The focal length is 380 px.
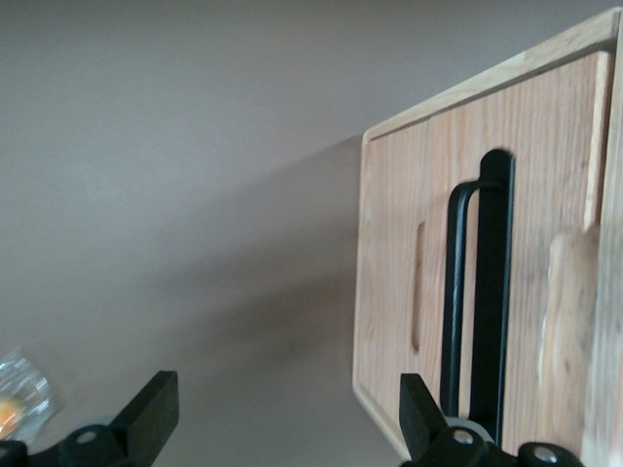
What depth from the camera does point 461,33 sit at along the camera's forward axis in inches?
19.52

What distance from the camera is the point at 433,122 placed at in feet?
1.016

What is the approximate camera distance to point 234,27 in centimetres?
41.9

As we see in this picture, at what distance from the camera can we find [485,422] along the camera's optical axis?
236 millimetres

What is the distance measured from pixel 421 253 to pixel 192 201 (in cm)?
25.4

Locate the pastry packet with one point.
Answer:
[15,399]

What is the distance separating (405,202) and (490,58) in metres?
0.301

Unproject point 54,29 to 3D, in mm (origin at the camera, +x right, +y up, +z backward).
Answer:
(-258, 207, -373)

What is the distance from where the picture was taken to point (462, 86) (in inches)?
10.74

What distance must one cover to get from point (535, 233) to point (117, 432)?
0.214 meters

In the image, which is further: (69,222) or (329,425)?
(329,425)

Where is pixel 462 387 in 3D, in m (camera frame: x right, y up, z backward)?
(0.103, -0.103, -0.260)

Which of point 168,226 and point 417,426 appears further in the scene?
point 168,226

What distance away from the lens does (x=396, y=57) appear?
47.5 cm

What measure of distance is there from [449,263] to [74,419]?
418mm

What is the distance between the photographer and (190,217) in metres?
0.423

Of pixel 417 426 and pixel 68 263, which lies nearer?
pixel 417 426

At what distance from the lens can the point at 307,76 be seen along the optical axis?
44.6 centimetres
